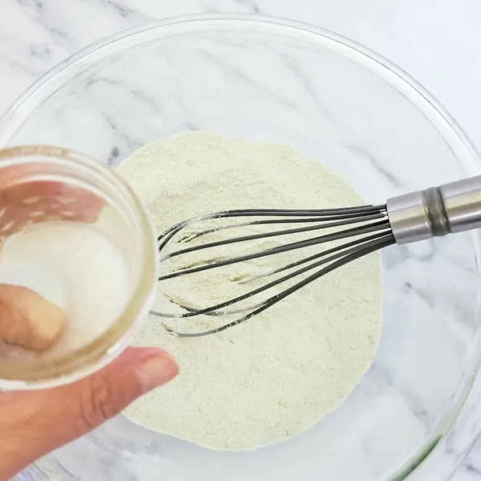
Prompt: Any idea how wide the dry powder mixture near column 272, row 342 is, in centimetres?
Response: 16.5 cm

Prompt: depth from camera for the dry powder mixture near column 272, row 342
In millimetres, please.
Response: 513 mm

